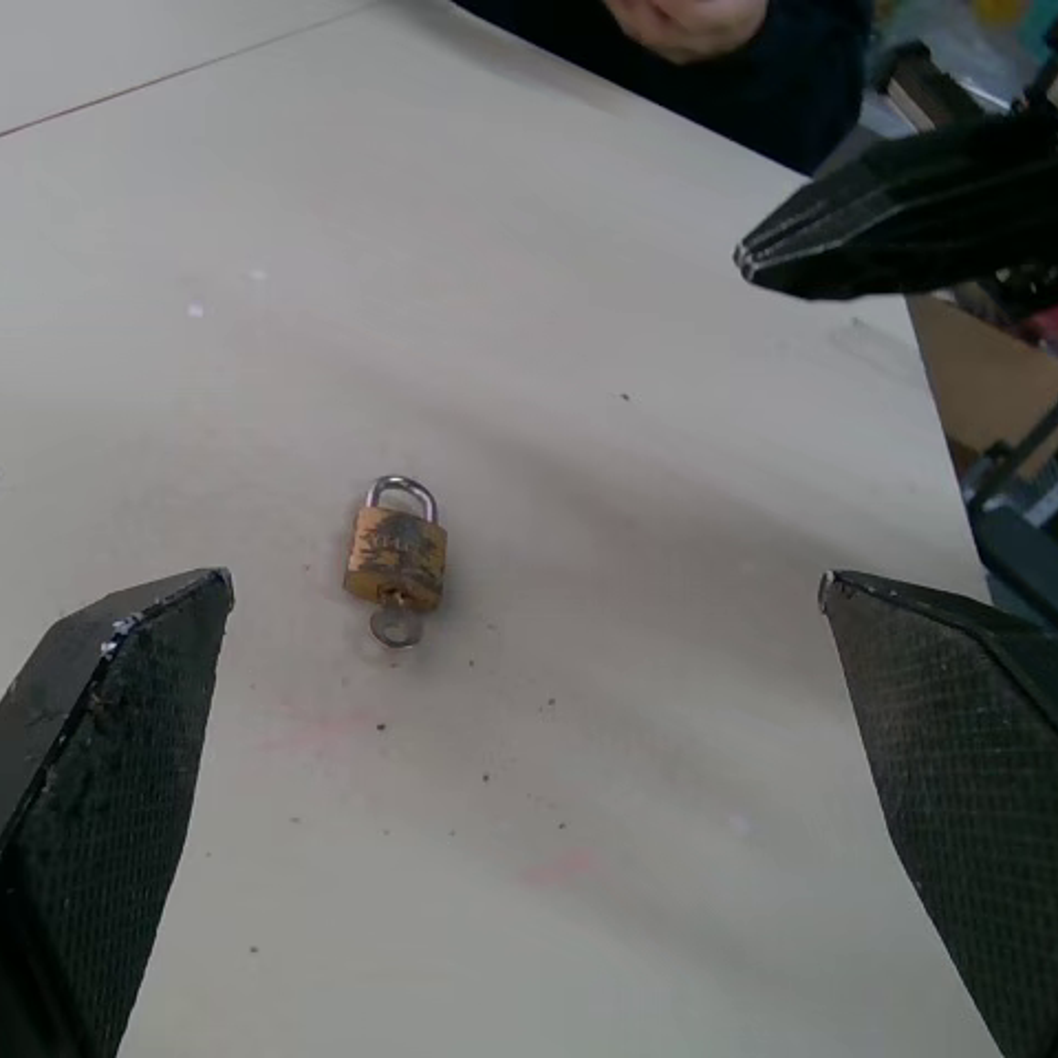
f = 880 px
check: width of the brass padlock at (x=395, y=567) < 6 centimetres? yes
